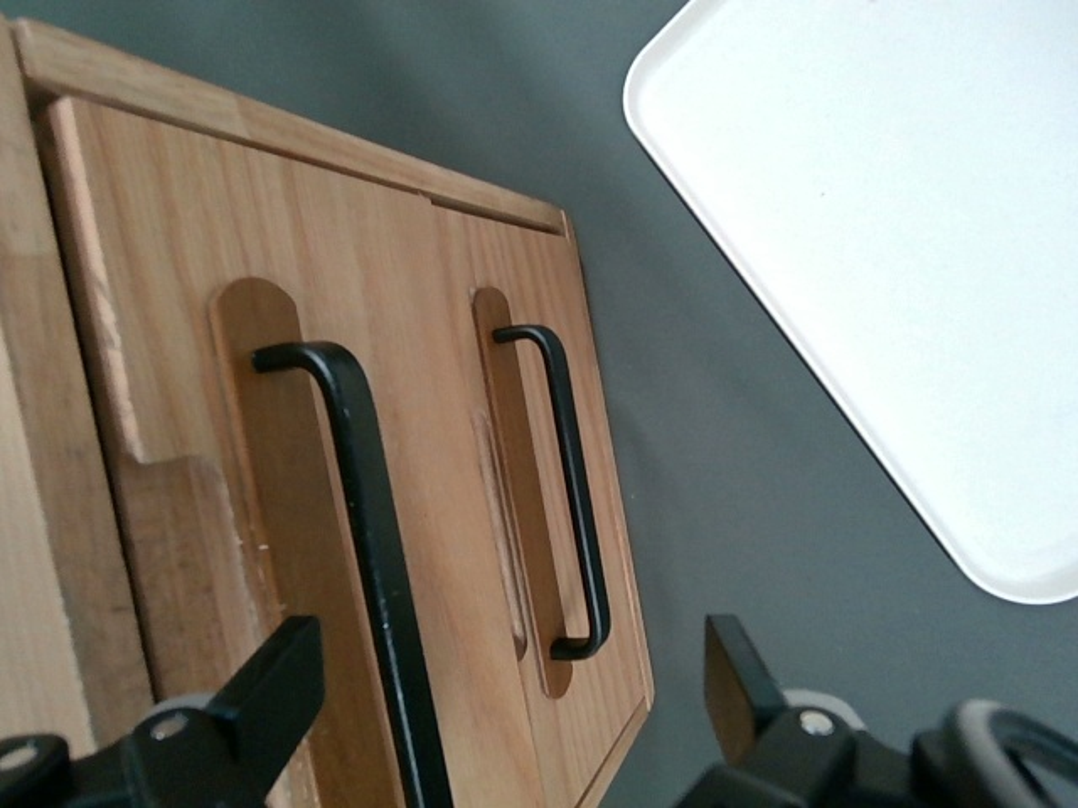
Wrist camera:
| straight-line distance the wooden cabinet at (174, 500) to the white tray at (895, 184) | 365 mm |
